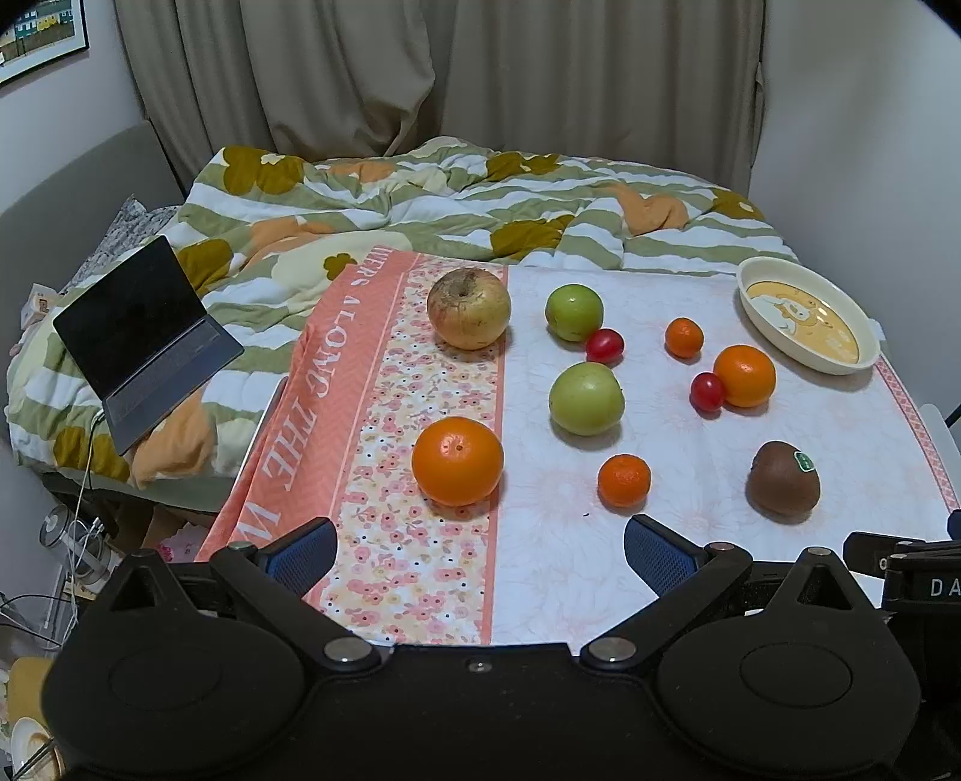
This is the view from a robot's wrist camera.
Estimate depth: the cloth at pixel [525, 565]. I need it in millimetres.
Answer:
270mm
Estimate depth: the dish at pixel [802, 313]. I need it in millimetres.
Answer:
430mm
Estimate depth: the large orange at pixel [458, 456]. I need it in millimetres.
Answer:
274mm
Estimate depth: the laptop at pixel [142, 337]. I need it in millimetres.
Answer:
691mm
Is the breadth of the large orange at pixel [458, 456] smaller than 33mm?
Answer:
no
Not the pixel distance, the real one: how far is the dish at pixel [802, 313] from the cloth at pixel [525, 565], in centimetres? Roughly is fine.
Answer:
45cm
